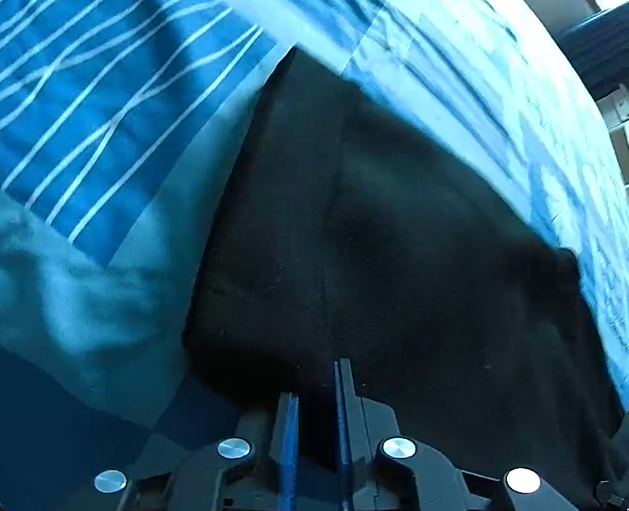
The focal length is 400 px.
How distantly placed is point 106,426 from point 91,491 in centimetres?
5.3

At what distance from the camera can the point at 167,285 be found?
0.430 ft

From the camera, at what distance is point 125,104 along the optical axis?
0.465 feet

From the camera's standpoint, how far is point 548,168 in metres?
0.46

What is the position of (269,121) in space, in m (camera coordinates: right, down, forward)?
(-0.018, -0.055, 0.157)

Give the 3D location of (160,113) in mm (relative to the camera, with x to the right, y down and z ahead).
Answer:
(-64, -59, 150)

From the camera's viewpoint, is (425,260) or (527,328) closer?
(425,260)

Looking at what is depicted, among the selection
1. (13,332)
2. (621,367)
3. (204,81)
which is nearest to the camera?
(13,332)

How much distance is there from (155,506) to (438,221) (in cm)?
18.7

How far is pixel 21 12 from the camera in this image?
11.7cm

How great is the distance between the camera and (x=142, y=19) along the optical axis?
0.16 meters

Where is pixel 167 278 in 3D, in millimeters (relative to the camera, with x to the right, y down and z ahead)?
(-51, 8, 132)

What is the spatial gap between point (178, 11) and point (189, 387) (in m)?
0.18

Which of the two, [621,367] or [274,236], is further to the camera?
[621,367]

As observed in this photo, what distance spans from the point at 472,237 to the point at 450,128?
12.1 cm

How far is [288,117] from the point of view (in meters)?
0.16

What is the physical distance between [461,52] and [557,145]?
0.28 m

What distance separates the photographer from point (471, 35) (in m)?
0.46

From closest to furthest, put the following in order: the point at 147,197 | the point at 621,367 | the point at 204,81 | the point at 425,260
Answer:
1. the point at 147,197
2. the point at 204,81
3. the point at 425,260
4. the point at 621,367

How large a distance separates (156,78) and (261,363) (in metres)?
0.13

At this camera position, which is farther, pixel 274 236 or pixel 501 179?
pixel 501 179

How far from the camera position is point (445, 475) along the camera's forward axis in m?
0.07

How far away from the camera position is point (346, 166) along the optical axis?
0.18 metres
